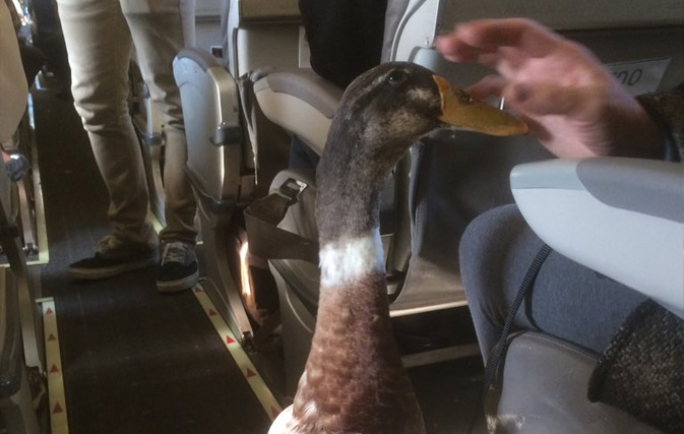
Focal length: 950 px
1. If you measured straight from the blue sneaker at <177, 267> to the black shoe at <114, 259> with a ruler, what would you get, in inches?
Around 8.2 in.
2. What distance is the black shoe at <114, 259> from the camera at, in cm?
263.7 cm or so.
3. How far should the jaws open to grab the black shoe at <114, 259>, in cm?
Maybe 11.2 cm.
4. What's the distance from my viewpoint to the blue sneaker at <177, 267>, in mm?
It's roughly 2552 mm from the lens.
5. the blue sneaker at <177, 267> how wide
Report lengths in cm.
About 10.7 cm across.
